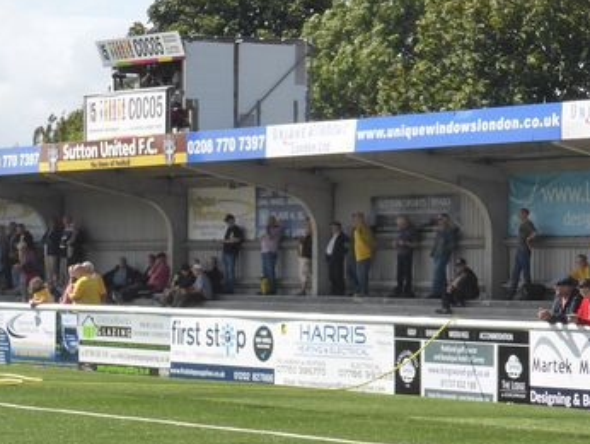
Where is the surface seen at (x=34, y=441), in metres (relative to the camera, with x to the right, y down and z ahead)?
(-2.34, 1.97, 15.05)

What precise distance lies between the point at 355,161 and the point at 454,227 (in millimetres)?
2784

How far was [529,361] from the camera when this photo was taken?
69.0 feet

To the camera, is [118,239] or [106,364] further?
[118,239]

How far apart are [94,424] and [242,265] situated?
23988mm

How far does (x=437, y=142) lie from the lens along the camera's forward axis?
31321mm

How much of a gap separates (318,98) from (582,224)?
36.2 metres

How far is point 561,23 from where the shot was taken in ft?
178

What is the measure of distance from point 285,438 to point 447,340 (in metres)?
6.57

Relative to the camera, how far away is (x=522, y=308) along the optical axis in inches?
1214

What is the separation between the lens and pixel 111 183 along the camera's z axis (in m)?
40.6

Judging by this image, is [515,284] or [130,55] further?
[130,55]

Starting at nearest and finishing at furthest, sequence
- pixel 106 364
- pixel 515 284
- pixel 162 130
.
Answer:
pixel 106 364, pixel 515 284, pixel 162 130

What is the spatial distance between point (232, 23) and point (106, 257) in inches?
1378

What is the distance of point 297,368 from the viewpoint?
23.9m

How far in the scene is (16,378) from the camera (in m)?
24.4

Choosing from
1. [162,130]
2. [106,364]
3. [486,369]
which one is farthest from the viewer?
[162,130]

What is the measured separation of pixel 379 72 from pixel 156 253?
2653 cm

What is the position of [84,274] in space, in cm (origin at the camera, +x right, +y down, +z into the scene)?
(-362, 89, 2885)

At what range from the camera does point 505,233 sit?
33984 millimetres

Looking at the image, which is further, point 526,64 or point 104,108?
point 526,64

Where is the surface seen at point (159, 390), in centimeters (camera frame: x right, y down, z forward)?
(-182, 226, 2248)

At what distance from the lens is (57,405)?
1929 cm
